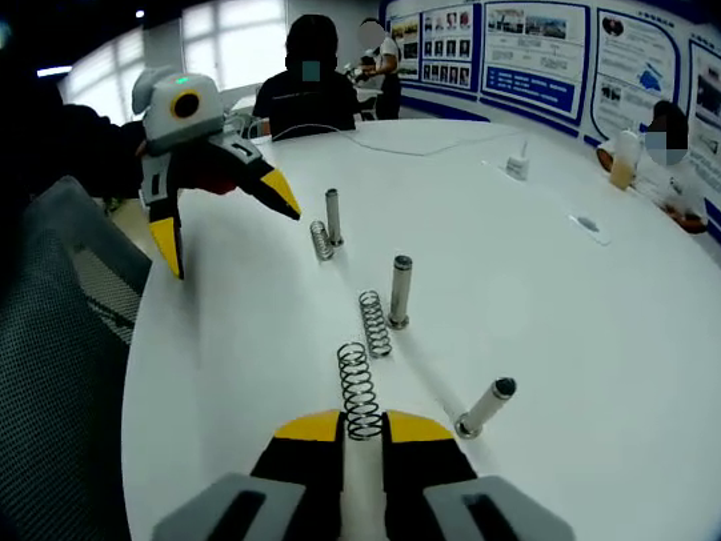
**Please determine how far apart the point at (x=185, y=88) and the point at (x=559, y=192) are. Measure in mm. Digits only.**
568

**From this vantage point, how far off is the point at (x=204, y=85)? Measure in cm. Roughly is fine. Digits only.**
17

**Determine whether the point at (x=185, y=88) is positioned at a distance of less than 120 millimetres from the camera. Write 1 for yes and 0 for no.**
0

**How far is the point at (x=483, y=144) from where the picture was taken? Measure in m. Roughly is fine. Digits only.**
0.62

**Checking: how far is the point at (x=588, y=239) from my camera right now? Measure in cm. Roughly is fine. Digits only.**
30

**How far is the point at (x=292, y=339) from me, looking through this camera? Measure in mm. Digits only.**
196

